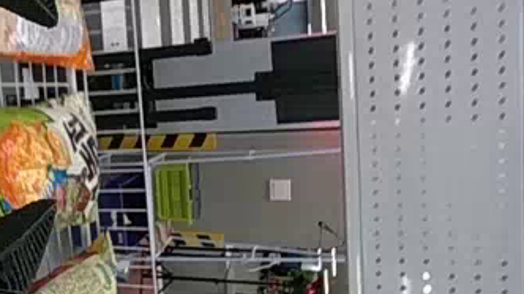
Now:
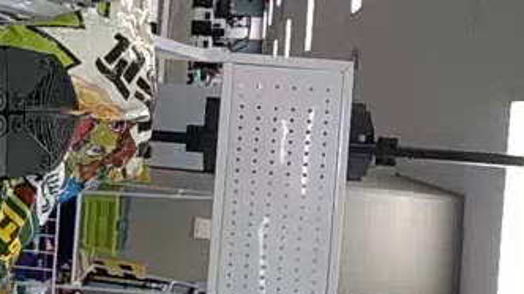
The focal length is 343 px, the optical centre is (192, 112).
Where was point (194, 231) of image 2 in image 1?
[270, 193]
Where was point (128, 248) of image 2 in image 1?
[204, 218]
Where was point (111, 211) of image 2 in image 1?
[182, 180]
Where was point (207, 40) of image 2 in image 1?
[249, 8]
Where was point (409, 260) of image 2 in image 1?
out of view
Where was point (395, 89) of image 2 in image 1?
hidden
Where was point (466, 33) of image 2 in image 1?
out of view
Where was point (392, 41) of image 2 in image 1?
out of view
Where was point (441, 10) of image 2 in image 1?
out of view
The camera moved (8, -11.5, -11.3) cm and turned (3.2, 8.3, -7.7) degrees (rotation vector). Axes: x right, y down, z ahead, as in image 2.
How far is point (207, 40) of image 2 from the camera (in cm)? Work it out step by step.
Match in image 1: (249, 8)
Lens distortion: small
Corrected for the turn = (249, 8) rotated by (-3.2, -8.3, 7.7) degrees = (210, 35)
Shift in y = 35 - 40 = -5 px, too small to triangulate
Estimated depth ~ 813.7 cm
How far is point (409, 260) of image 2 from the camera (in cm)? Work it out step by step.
Match in image 1: out of view, so can't triangulate
Estimated depth ~ 200.3 cm
